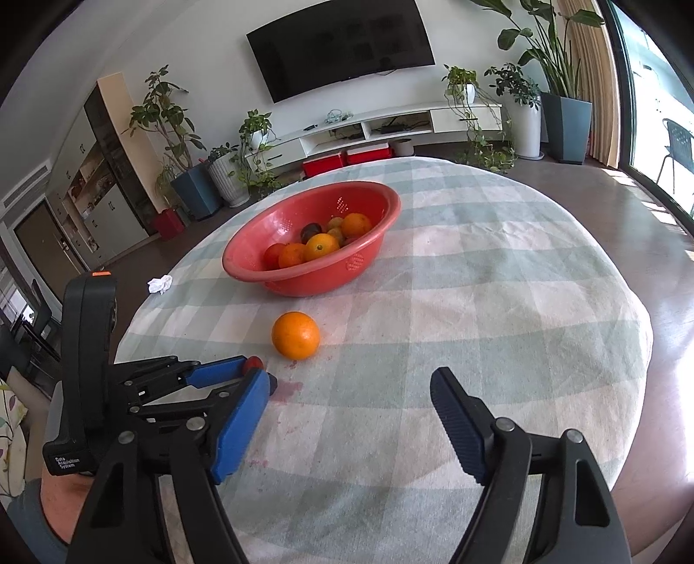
Operator: Would moving the white tissue at (157, 284) leftward in the camera view bring it horizontally closer to the large orange at (295, 332)?
Robot: no
Operator: If this photo were rotated 90 degrees counterclockwise, would the white tissue at (157, 284) end up nearer the bottom or top?
Robot: bottom
